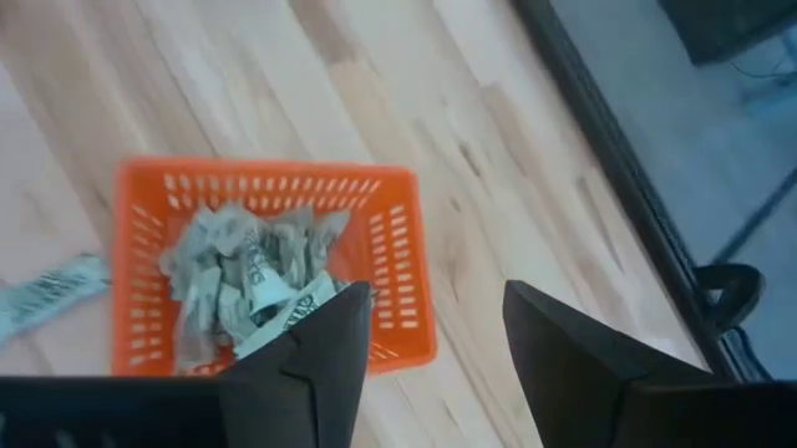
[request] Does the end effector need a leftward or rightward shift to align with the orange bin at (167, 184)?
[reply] left
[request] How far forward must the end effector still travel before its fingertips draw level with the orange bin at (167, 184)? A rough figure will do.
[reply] approximately 11 cm
